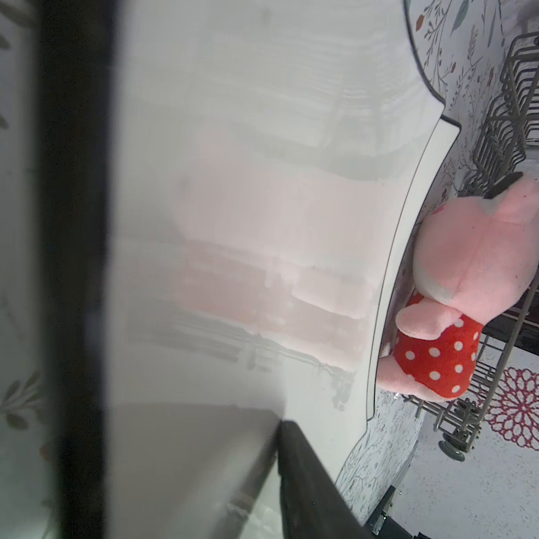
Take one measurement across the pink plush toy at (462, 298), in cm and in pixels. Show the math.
Actual size ≈ 17.0 cm
Edge pixels: (431, 400), (493, 199)
Size in the image = √((493 - 431)² + (400 - 199)²) = 210 px
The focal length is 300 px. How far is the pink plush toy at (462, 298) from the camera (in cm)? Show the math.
Distance = focal length × actual size / size in the image = 300 × 17.0 / 210 = 24.3 cm
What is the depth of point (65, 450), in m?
0.095
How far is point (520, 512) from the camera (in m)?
0.705
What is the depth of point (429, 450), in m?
0.835
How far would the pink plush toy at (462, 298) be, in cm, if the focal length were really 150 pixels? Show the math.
Distance = focal length × actual size / size in the image = 150 × 17.0 / 210 = 12.1 cm
